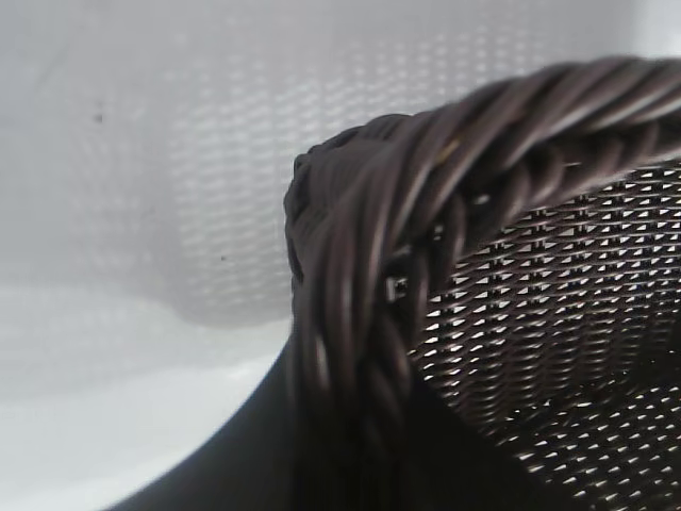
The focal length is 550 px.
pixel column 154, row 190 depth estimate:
18.8 cm
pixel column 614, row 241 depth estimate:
20.4 cm
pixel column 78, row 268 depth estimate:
18.5 cm
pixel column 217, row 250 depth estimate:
20.5 cm
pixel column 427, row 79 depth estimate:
22.0 cm
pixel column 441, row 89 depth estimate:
22.4 cm
